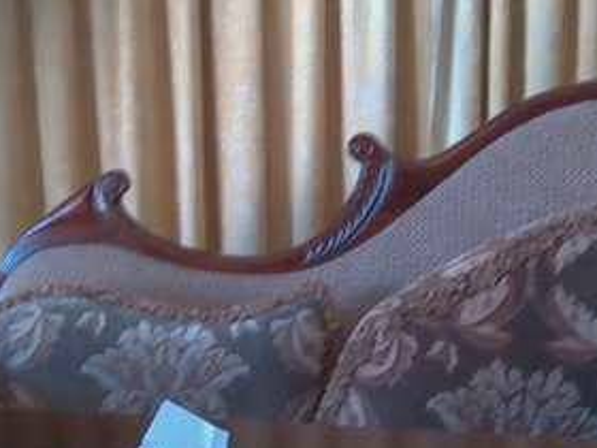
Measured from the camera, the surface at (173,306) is 169 centimetres away.
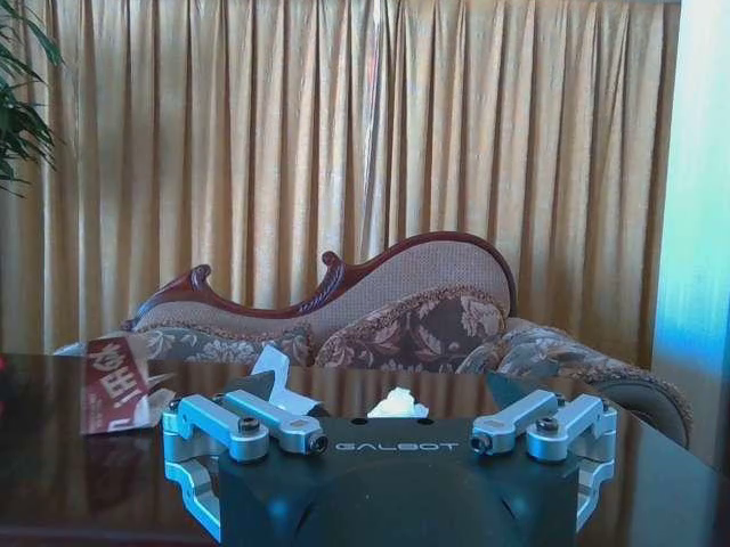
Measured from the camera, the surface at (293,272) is 249 centimetres away.
